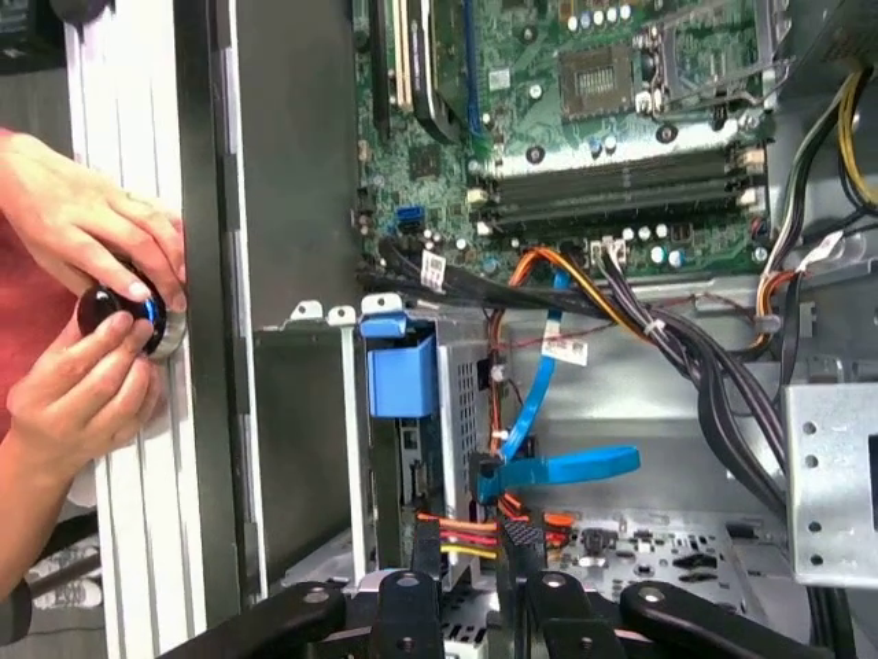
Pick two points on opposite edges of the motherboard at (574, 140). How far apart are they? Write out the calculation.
Actual size ≈ 24.7 cm
Opposite edges: (360, 140), (767, 140)
Size in pixels = 767 − 360 = 407 px
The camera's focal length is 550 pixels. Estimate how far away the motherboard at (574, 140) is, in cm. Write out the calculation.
Depth = focal length × actual size / size in pixels = 550 × 24.7 / 407 = 33.4 cm
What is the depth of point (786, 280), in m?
0.27
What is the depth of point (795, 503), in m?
0.17
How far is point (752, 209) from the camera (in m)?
0.30
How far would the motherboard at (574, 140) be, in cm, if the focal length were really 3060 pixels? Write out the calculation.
Depth = focal length × actual size / size in pixels = 3060 × 24.7 / 407 = 185.7 cm
